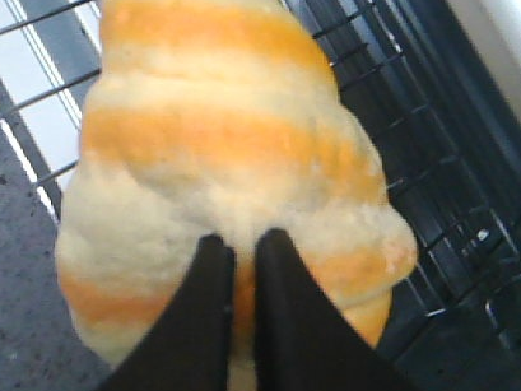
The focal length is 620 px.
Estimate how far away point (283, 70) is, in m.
0.13
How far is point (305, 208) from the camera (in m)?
0.12
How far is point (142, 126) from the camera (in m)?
0.12
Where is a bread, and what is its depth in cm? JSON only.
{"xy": [221, 131], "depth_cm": 11.2}
